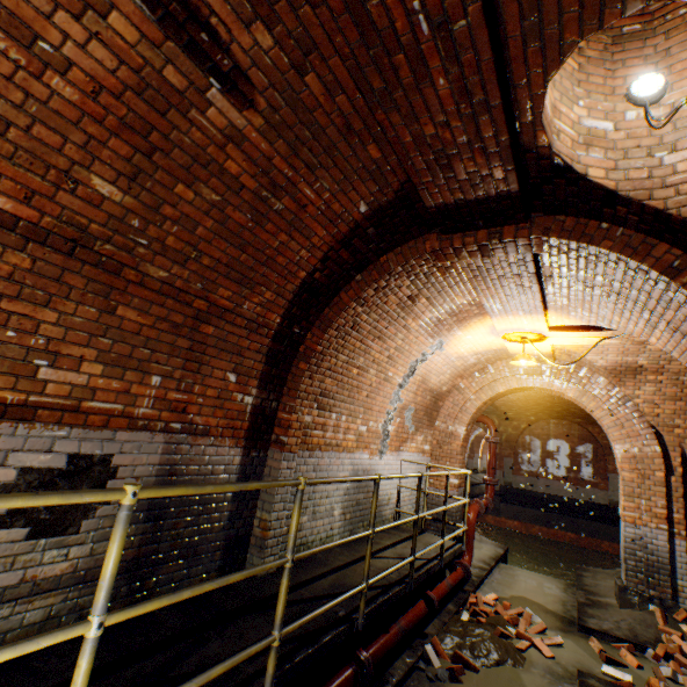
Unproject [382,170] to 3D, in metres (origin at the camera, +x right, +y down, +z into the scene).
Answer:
(0.34, -1.50, 3.18)

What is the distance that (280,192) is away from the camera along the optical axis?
3.13 meters

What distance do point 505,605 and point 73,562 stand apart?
6.80 metres

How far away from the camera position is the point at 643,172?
2729mm

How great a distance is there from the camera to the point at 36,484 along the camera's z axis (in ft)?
8.16

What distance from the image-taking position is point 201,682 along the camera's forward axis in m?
1.95

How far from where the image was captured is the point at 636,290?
380 centimetres

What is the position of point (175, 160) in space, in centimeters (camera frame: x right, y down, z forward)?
(-116, -127, 260)

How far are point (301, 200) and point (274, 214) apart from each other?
265 millimetres

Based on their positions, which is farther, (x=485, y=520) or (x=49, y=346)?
(x=485, y=520)

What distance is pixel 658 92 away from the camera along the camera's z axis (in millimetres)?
2764

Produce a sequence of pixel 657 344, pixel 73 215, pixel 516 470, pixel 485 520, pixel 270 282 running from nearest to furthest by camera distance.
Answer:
pixel 73 215 < pixel 270 282 < pixel 657 344 < pixel 485 520 < pixel 516 470

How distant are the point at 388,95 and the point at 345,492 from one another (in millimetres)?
5245

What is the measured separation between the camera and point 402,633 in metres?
4.28

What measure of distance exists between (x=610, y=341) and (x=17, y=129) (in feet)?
25.5

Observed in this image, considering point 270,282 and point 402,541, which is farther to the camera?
point 402,541

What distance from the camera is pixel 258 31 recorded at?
2151 mm

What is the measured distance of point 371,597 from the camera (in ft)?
12.7

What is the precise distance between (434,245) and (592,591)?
8.33m

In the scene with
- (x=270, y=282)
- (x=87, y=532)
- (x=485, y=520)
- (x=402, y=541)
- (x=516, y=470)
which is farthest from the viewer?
(x=516, y=470)

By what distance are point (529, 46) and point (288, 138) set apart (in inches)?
64.2

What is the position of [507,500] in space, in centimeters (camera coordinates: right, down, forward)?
(884, 843, 1984)

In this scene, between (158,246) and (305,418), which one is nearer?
(158,246)
